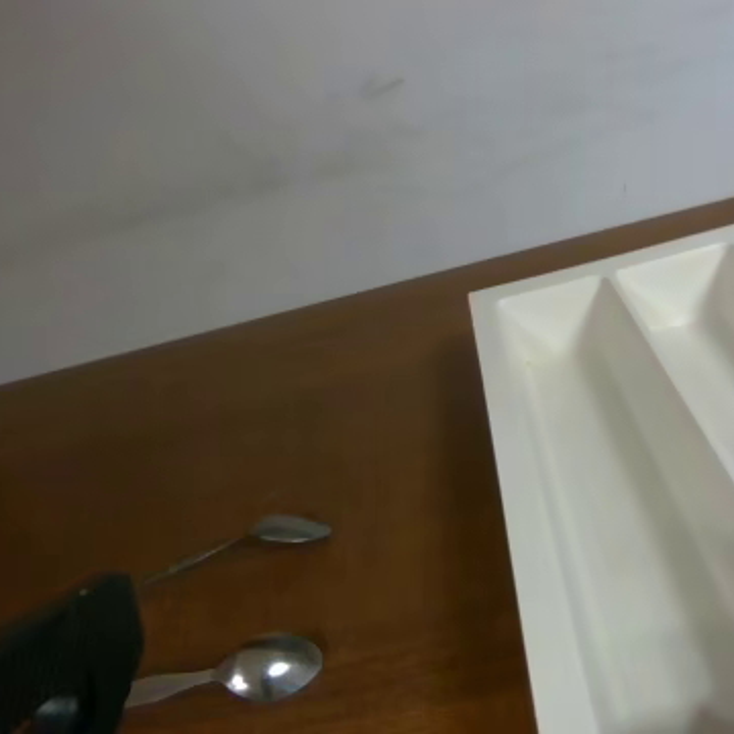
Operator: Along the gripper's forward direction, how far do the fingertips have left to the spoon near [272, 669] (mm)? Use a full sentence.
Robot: Moving straight along its axis, the tool tip reaches the level of the spoon near [272, 669] after 127 mm.
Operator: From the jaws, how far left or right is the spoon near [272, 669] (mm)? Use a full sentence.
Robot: Laterally, the spoon near [272, 669] lies away from the gripper tips by 79 mm to the left.
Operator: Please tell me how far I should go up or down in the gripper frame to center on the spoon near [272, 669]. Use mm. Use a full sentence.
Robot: The gripper's vertical error to the spoon near [272, 669], expressed in its own frame, is 169 mm down.
